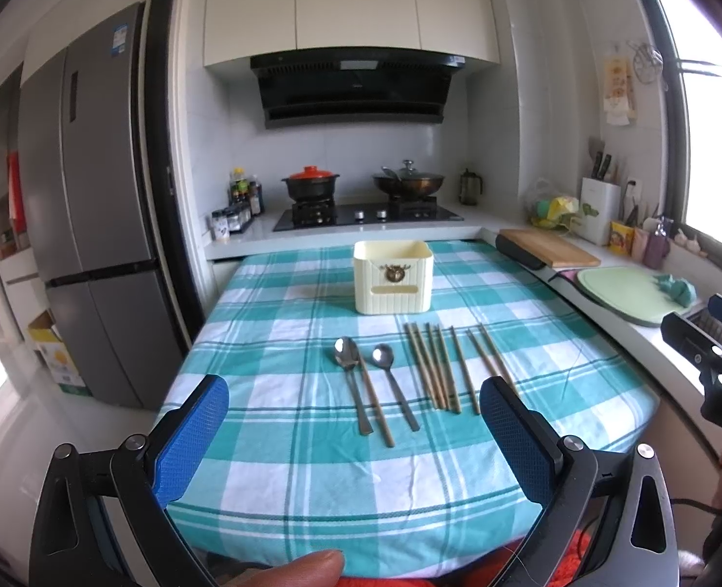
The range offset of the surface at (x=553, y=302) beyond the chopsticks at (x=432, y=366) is 16.9 centimeters.
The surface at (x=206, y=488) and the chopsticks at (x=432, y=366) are 38.8 centimeters apart.
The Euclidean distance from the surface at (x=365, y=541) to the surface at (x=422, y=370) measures 28.9 centimeters.
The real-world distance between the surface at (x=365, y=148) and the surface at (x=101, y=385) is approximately 194.4 centimeters.
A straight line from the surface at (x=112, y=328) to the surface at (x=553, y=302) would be 163.1 centimeters long.
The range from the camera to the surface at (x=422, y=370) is 47.4 centimeters.
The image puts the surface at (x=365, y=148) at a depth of 143.1 centimeters.
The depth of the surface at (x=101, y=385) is 113.3 centimeters.
